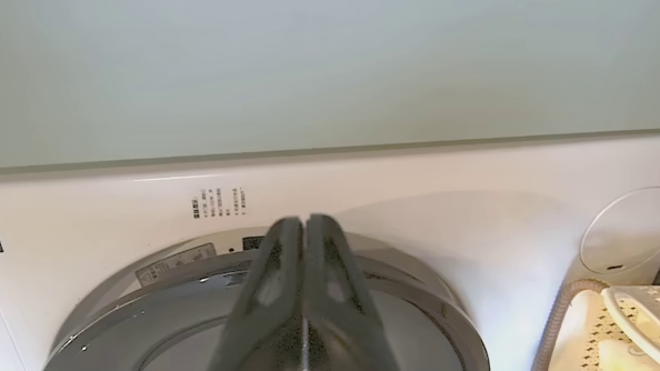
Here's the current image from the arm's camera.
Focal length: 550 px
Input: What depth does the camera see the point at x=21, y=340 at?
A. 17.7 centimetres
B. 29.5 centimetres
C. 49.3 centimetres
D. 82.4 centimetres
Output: C
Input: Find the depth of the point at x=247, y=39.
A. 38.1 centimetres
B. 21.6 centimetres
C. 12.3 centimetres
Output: A
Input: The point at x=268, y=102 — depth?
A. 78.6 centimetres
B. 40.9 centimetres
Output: B
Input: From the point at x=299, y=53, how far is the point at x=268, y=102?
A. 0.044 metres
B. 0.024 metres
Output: A
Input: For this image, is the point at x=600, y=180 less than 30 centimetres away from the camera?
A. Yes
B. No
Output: B
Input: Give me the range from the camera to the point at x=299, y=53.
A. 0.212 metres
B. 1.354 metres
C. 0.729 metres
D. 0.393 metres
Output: D
